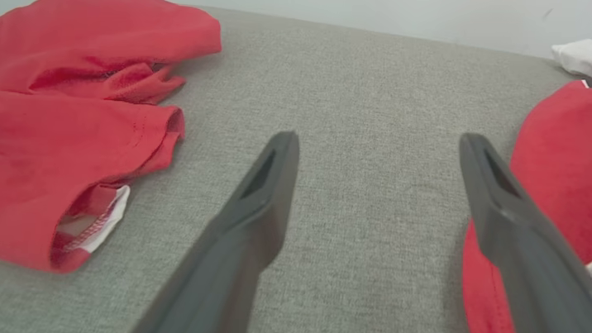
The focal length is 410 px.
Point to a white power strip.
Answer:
This photo doesn't show any white power strip.
Locate a red garment and estimate the distance from the camera (inches).
Answer:
[17, 99], 9.3 inches
Which is closest to the camera between point [61, 144] and point [549, 303]? Answer in a sentence.
Answer:
It's point [549, 303].
